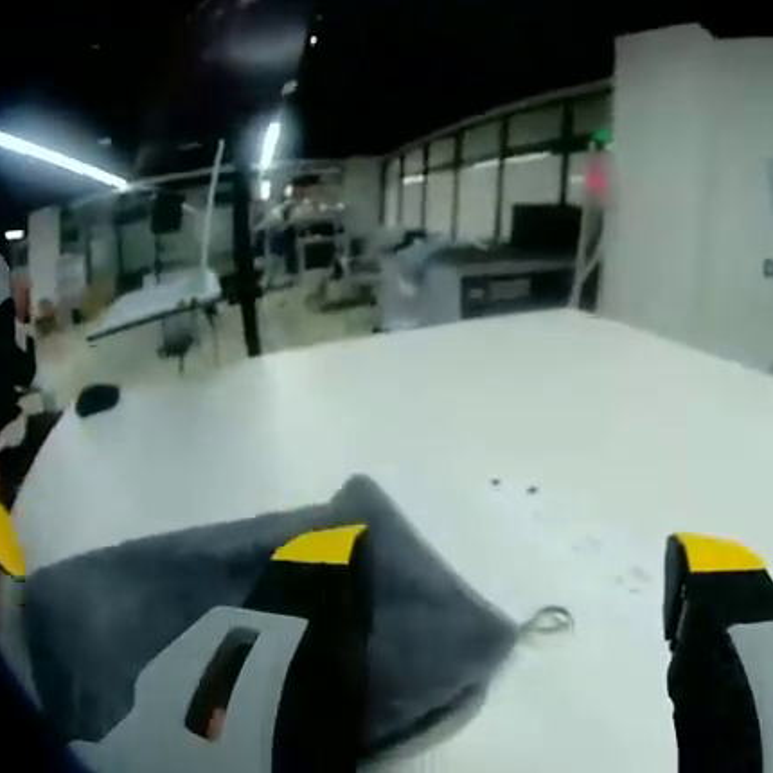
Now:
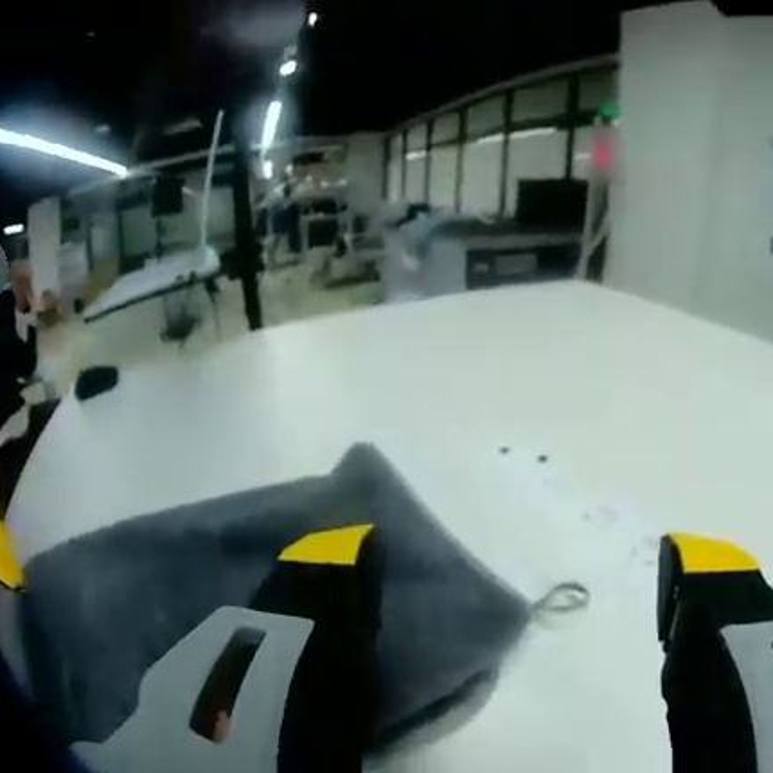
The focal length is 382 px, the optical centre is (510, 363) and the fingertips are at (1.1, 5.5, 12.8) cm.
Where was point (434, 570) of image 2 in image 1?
[429, 594]
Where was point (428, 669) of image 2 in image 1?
[421, 683]
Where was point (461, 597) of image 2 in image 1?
[459, 623]
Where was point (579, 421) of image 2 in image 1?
[569, 453]
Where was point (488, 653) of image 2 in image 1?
[477, 668]
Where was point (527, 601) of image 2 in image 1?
[514, 622]
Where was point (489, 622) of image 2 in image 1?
[480, 642]
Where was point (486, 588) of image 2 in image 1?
[478, 612]
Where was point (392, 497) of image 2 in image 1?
[391, 528]
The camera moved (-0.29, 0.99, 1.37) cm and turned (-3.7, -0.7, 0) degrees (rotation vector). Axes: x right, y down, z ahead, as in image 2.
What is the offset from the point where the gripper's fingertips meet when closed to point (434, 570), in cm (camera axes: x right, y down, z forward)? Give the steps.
Same point in image 1: (429, 594)
Lens distortion: too large to triangulate
Depth by eye ≈ 17.5 cm
Right of the camera ≈ -4.0 cm
Down from the camera ≈ 10.8 cm
From the fingertips = (right, down, depth) − fingertips = (-4.0, 10.8, 17.5) − (1.1, 5.5, 12.8) = (-5.1, 5.3, 4.7) cm
If I closed now, would that point be between the fingertips? no
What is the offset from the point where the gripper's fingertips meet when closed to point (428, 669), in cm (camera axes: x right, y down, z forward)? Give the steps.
Same point in image 1: (421, 683)
Lens distortion: too large to triangulate
Depth by eye ≈ 13.4 cm
Right of the camera ≈ -3.9 cm
Down from the camera ≈ 14.5 cm
From the fingertips = (right, down, depth) − fingertips = (-3.9, 14.5, 13.4) − (1.1, 5.5, 12.8) = (-5.0, 9.0, 0.6) cm
If I closed now, would that point be between the fingertips? no
